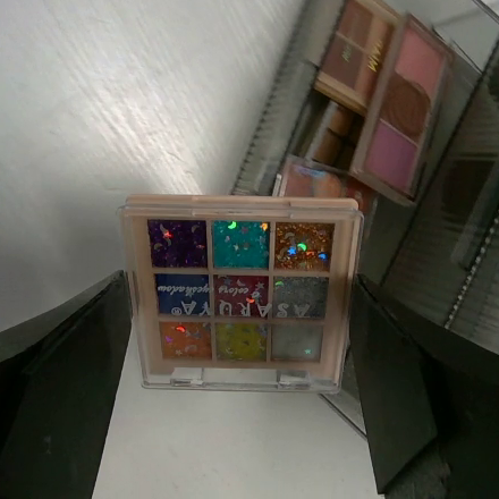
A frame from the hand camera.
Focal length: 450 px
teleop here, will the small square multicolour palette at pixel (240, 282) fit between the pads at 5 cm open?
no

